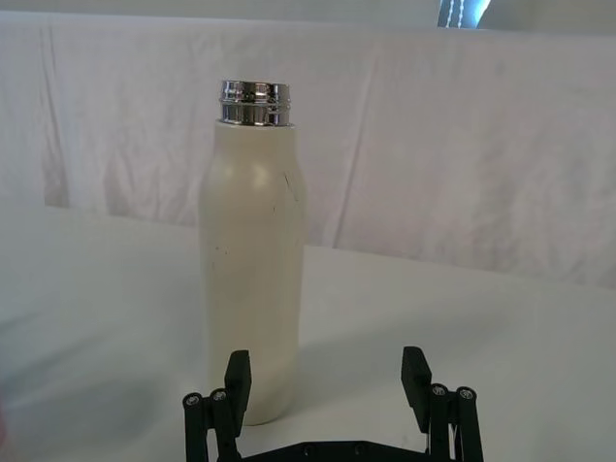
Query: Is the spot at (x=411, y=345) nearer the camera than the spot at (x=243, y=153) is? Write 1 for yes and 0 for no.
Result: 0
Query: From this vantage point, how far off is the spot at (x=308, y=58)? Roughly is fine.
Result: Approximately 21 inches.
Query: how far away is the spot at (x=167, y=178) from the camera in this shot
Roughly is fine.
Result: Approximately 26 inches.
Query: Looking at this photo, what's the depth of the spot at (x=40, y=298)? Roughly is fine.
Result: Approximately 16 inches.
